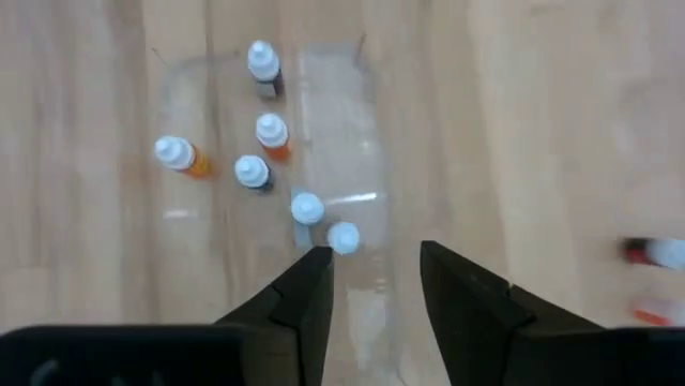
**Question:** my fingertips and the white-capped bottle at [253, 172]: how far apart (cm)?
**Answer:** 10

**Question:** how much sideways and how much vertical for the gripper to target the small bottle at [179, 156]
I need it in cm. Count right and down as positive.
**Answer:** -10, -1

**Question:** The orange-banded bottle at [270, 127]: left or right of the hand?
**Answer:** left

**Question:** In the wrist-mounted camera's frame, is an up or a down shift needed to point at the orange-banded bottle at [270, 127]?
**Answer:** up

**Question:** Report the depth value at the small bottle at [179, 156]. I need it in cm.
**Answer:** 19

